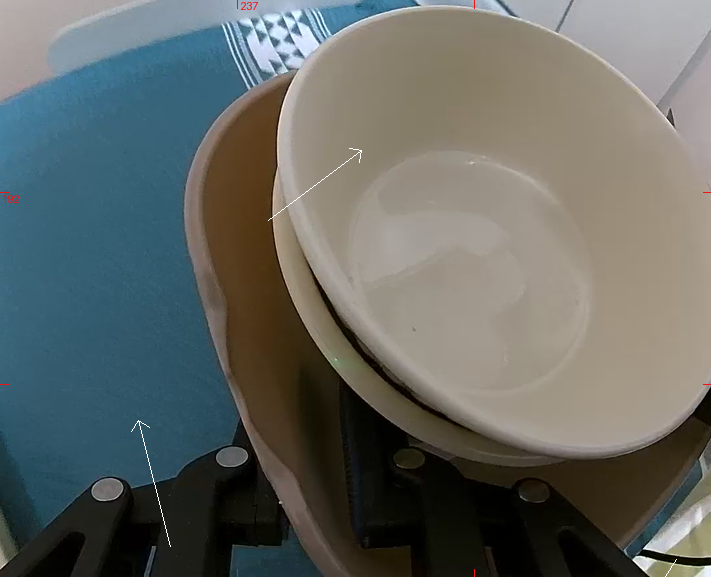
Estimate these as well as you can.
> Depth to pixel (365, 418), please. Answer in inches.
3 inches
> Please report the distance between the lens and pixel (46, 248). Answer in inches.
7 inches
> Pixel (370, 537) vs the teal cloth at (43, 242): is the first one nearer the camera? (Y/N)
Y
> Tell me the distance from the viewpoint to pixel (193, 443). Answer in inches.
6 inches
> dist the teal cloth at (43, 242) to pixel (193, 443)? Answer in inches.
6 inches
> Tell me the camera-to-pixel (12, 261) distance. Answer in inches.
7 inches
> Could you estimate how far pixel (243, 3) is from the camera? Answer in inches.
10 inches
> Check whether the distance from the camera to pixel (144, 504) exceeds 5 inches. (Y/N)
N
